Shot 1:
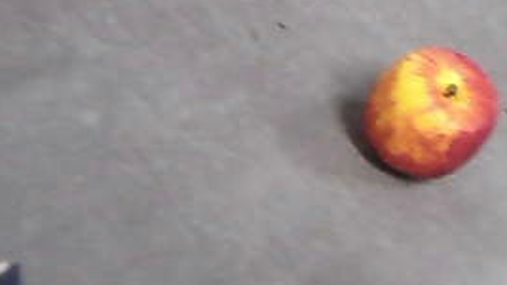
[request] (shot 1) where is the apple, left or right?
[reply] Right.
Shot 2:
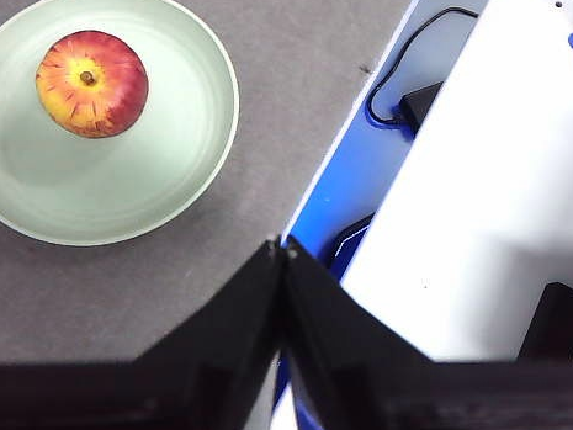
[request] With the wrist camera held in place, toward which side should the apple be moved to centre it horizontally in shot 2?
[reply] Right.
